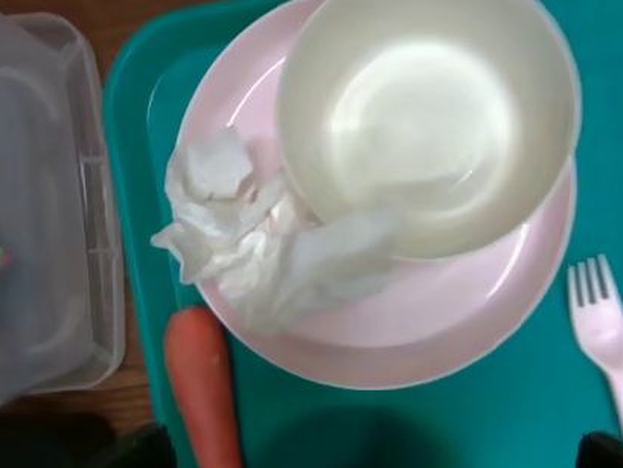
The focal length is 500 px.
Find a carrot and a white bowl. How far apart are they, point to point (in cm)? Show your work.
Carrot: at (197, 352), depth ≈ 23.5 cm
White bowl: at (430, 104), depth ≈ 23.4 cm
Offset across the image ≈ 16.2 cm
Depth offset = 23.5 - 23.4 = 0.1 cm
Straight-line distance = sqrt(offset across the image^2 + depth offset^2) = sqrt(16.2^2 + 0.1^2) = 16.2 cm
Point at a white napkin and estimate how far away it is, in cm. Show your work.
Pixel: (288, 266)
Edge pixels: (165, 190), (370, 295)
Span in the image = sqrt((370 - 165)^2 + (295 - 190)^2) = 230 px
Actual span ≈ 8.8 cm
Distance from the camera = focal length * actual span / span in the image = 500 * 8.8 / 230 = 19.1 cm
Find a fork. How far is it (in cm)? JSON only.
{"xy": [599, 320], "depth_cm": 23.9}
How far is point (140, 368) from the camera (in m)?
0.266
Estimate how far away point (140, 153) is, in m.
0.251
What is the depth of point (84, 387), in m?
0.255
